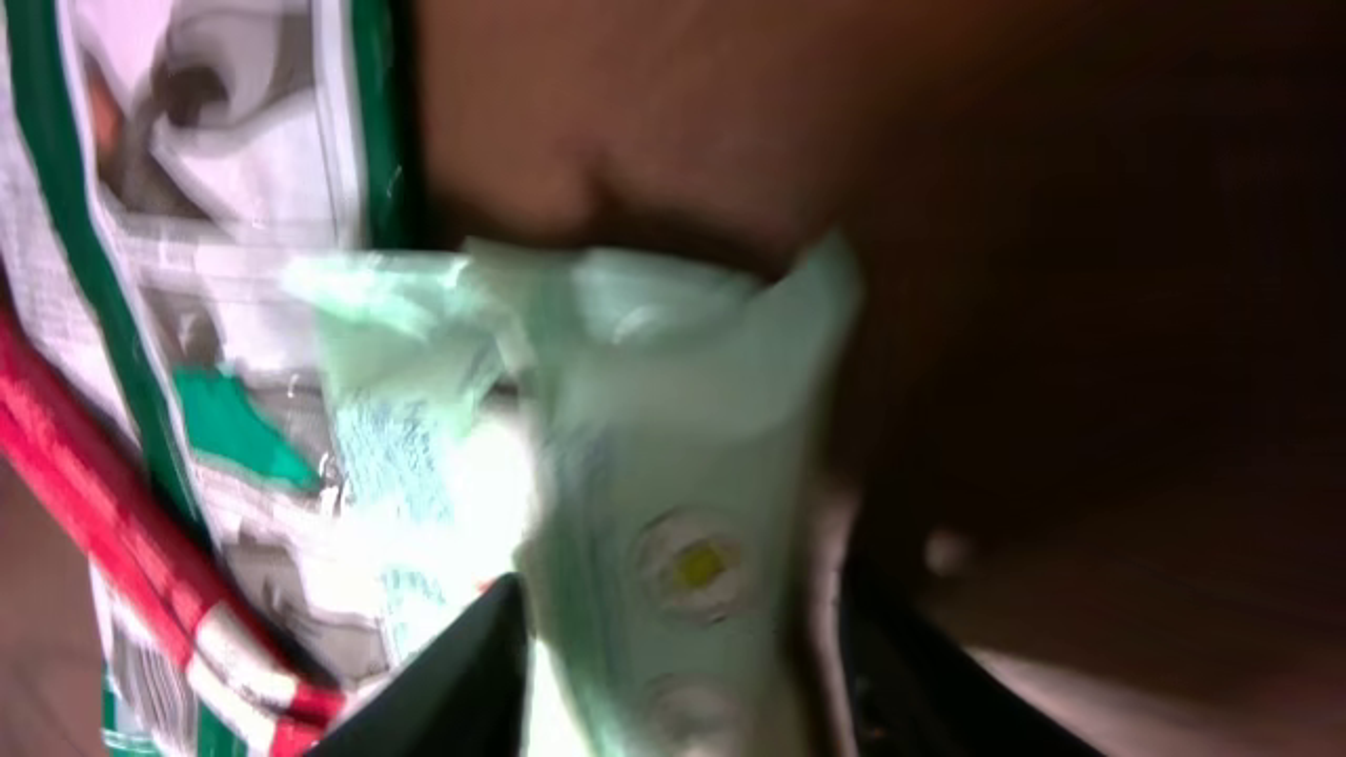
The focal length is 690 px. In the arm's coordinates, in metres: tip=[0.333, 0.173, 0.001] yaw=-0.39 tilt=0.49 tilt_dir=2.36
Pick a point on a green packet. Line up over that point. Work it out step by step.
Green packet: at (596, 381)
Spot straight below the gripper: (665, 625)
Error right in the picture ≈ -0.005 m
Error up in the picture ≈ 0.037 m
Picture right, in the arm's axes = (cos(yaw), sin(yaw)) = (cos(-0.39), sin(-0.39)) = (0.925, -0.380)
Picture up, in the arm's axes = (-sin(yaw), cos(yaw)) = (0.380, 0.925)
Move = error right × picture right + error up × picture up = -0.005 × (0.925, -0.380) + 0.037 × (0.380, 0.925) = (0.009, 0.036) m
Goal = tip + move = (0.333, 0.173) + (0.009, 0.036) = (0.342, 0.209) m
Distance to move = √(0.009² + 0.036²) = 0.037 m
Lined up to begin with (within 0.02 m)? 0.037 ≥ 0.02, so no
